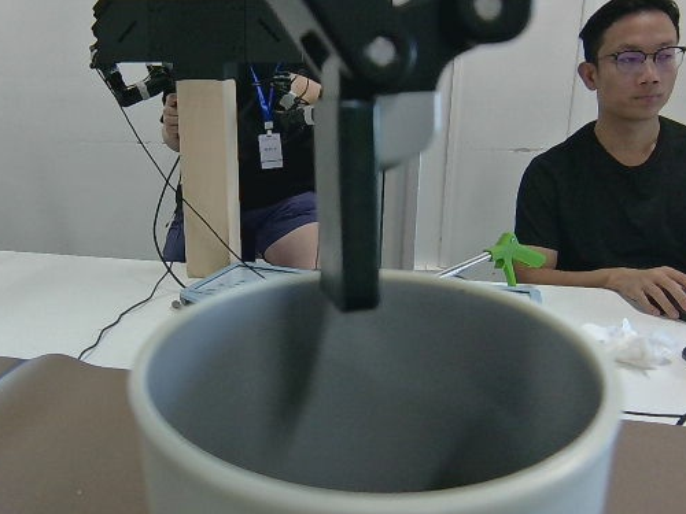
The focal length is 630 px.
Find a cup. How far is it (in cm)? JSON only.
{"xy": [415, 443], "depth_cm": 14.6}
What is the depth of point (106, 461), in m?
0.528
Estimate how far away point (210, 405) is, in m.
0.132
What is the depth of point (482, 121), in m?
2.328
